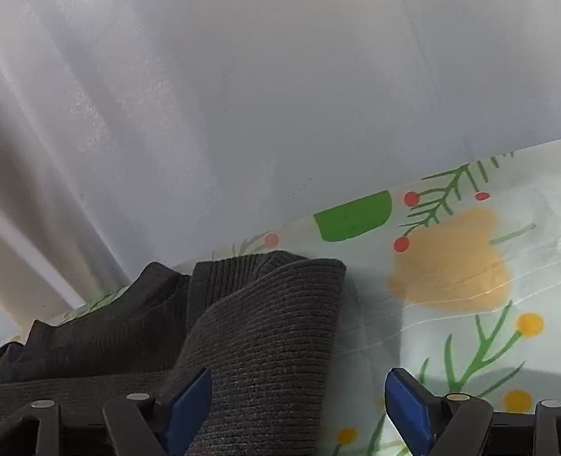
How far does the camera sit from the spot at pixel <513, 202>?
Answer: about 22.2 cm
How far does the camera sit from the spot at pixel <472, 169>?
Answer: about 26.2 cm
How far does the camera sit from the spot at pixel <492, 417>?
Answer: about 7.9 cm
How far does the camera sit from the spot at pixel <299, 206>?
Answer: about 37.4 cm
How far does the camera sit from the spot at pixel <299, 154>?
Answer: about 34.8 cm
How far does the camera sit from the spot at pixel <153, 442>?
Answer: about 7.1 cm
